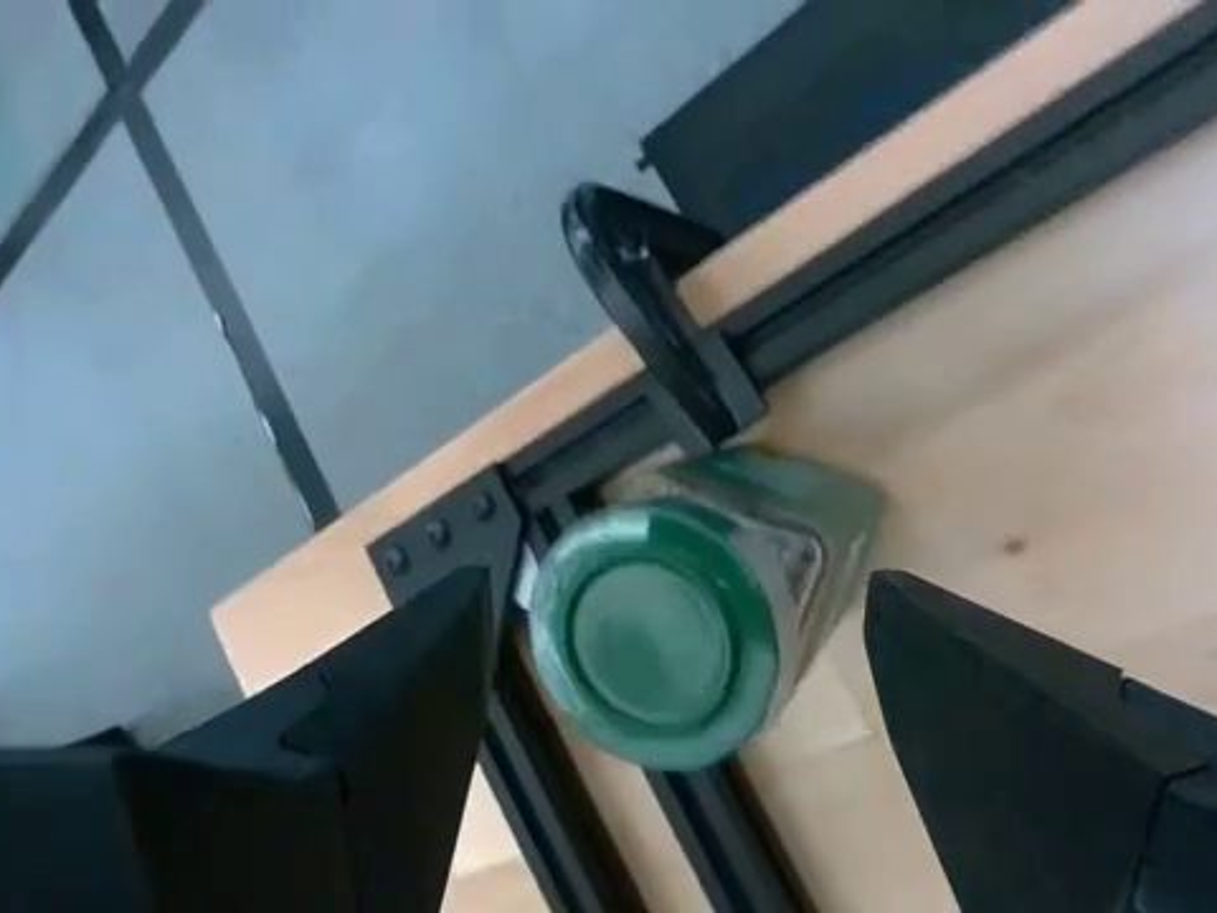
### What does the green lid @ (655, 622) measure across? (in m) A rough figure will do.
0.04m

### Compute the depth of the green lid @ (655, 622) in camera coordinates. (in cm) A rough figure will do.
13cm

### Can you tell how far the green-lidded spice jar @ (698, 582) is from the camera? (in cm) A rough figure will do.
13cm

